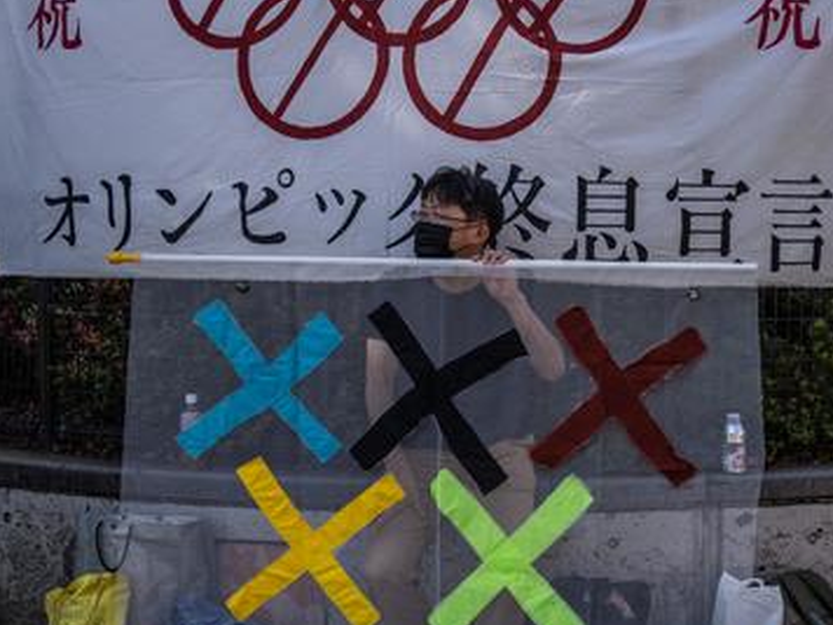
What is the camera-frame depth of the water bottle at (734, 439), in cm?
402.0
